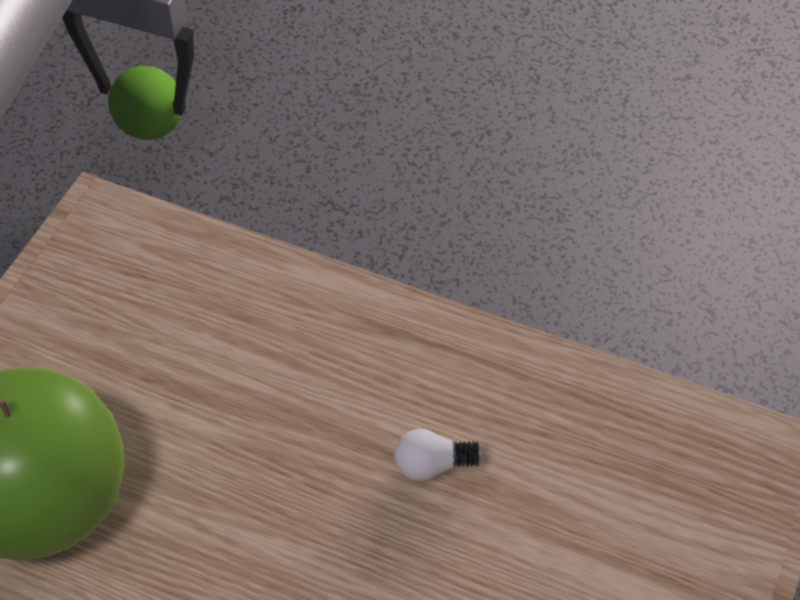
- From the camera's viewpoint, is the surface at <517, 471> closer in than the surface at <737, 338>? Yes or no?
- yes
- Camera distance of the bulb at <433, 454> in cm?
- roughly 60cm
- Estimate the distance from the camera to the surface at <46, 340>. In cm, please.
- roughly 65cm
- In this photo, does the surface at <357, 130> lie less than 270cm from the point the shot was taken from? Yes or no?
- yes
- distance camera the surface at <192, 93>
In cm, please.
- roughly 170cm
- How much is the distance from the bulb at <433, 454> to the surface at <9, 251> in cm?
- roughly 106cm
